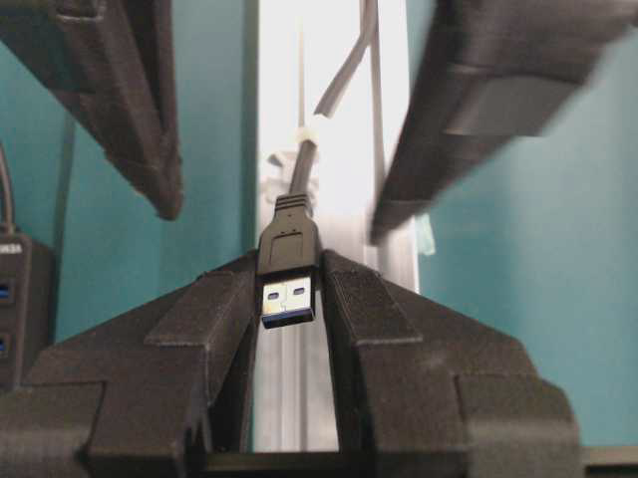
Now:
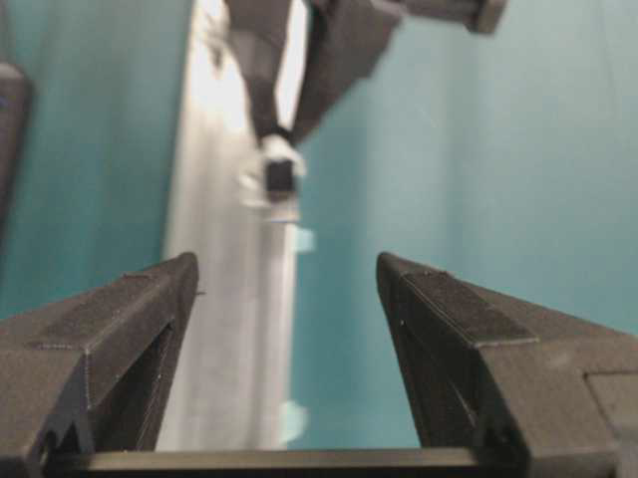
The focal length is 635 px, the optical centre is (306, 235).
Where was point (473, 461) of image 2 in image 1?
on the gripper
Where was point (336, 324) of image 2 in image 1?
out of view
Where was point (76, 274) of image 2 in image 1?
out of view
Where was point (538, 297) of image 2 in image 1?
out of view
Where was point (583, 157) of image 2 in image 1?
out of view
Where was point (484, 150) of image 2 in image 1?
out of view
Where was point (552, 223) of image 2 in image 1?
out of view
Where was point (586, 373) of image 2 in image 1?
on the gripper
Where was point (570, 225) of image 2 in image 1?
out of view
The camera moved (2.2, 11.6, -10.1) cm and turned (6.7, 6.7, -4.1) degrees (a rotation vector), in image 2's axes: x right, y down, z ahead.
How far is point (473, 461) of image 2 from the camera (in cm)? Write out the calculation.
Match in image 1: it moves with the camera, so can't triangulate
Depth by eye ≈ 7.2 cm
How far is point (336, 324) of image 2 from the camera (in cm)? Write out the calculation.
Match in image 1: out of view, so can't triangulate
Depth by eye ≈ 31.3 cm
